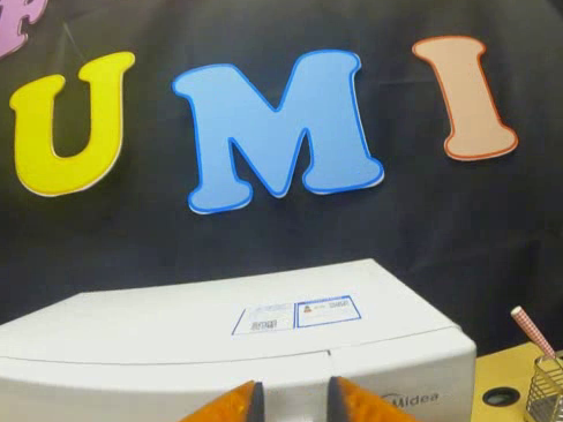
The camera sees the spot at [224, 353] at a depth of 18.9 cm.
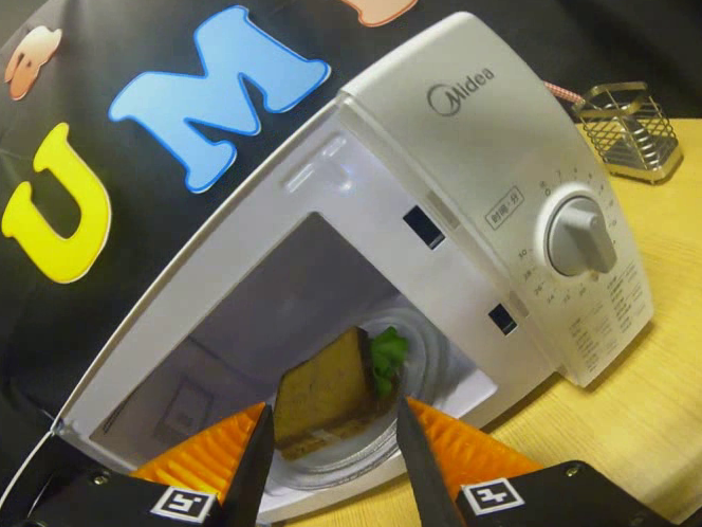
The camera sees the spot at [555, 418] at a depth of 18.1 cm.
